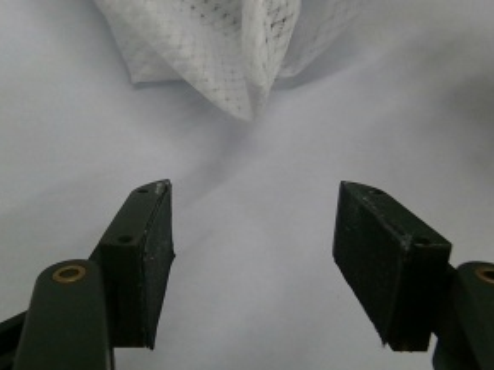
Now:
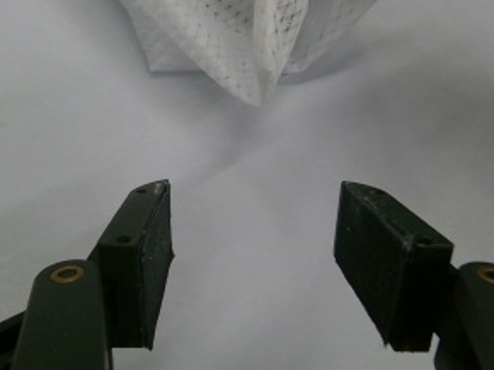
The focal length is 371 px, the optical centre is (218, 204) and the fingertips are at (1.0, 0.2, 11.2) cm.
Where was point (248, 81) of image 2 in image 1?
[238, 92]
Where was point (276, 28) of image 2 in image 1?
[267, 36]
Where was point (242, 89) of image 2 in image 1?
[232, 101]
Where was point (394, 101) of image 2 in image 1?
[393, 101]
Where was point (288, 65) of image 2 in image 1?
[281, 70]
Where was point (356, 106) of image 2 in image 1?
[354, 109]
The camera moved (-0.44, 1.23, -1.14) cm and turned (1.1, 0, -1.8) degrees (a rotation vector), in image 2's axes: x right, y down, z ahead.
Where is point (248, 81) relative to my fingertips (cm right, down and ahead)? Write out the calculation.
Match in image 1: (238, 92)
Lens distortion: small
With the camera's turn undone = (238, 92) rotated by (-1.1, 0, 1.8) degrees = (241, 100)
Shift in y = 100 − 81 = 19 px
Pixels from centre = 100 − 204 = -104 px
Depth = (focal length × move down − pixels from centre × move ahead) / shift = (371 × 1.23 − (-104) × (-1.14)) / 19 = (456.33 − 118.56) / 19 = 337.77 / 19 = 17.8 cm
Right of the camera = (x − centre x) × depth / focal length = (248 − 218) × 17.8 / 371 = 1.4 cm
Down from the camera = (y − centre y) × depth / focal length = (81 − 204) × 17.8 / 371 = -5.9 cm
From the fingertips = (right, down, depth) − fingertips = (1.4, -5.9, 17.8) − (1.0, 0.2, 11.2) = (0.4, -6.1, 6.6) cm
Between the fingers? no
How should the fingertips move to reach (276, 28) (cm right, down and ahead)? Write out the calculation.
Match in image 1: (267, 36)
Lens distortion: small
With the camera's turn undone = (267, 36) rotated by (-1.1, 0, 1.8) degrees = (272, 46)
Shift in y = 46 − 28 = 18 px
Pixels from centre = 46 − 204 = -158 px
Depth = (focal length × move down − pixels from centre × move ahead) / shift = (371 × 1.23 − (-158) × (-1.14)) / 18 = (456.33 − 180.12) / 18 = 276.21 / 18 = 15.3 cm
Right of the camera = (x − centre x) × depth / focal length = (276 − 218) × 15.3 / 371 = 2.4 cm
Down from the camera = (y − centre y) × depth / focal length = (28 − 204) × 15.3 / 371 = -7.3 cm
From the fingertips = (right, down, depth) − fingertips = (2.4, -7.3, 15.3) − (1.0, 0.2, 11.2) = (1.4, -7.5, 4.1) cm
Between the fingers? no
